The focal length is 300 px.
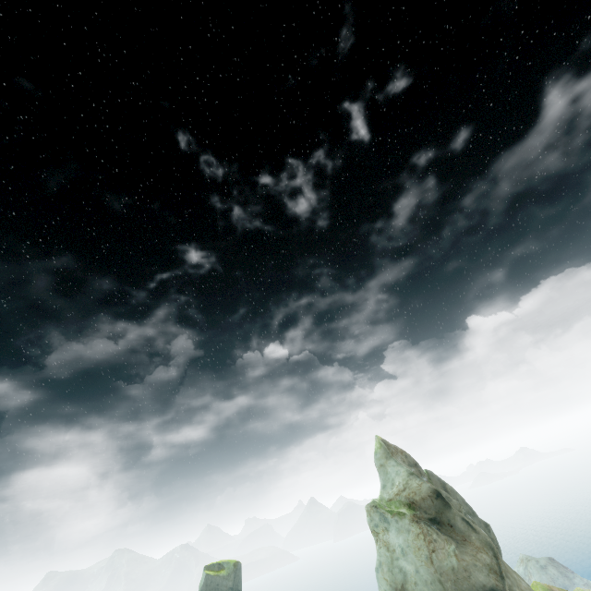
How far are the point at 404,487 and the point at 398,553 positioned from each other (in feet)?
20.3

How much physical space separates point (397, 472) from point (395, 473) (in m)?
0.26

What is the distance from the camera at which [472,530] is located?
1212 inches

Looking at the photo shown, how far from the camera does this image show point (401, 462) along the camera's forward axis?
3828 cm

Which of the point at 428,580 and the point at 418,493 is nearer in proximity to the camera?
the point at 428,580

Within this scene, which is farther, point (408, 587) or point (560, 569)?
point (560, 569)

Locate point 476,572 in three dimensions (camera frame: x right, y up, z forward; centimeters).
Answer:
(1698, -2610, 2780)

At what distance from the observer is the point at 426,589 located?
28094mm

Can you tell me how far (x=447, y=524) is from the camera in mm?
31734

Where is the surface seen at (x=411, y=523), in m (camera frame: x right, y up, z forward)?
(12.45, -24.46, 31.75)

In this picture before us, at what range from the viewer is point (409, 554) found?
3022 centimetres

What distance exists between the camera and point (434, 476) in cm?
4488

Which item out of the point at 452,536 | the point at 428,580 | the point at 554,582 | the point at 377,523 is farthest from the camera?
the point at 554,582

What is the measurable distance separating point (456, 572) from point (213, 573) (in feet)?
142

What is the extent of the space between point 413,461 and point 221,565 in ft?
133

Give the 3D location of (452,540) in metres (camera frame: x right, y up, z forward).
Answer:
(15.97, -24.86, 29.97)

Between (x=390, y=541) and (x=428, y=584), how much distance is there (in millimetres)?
4641

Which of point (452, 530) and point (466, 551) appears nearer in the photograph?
point (466, 551)

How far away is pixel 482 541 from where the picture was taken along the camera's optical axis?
1177 inches

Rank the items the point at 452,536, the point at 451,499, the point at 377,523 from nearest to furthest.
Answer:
the point at 452,536, the point at 377,523, the point at 451,499

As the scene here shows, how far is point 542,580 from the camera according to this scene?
55344mm

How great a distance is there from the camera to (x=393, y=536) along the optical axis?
31984 mm

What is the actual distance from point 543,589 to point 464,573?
3125cm
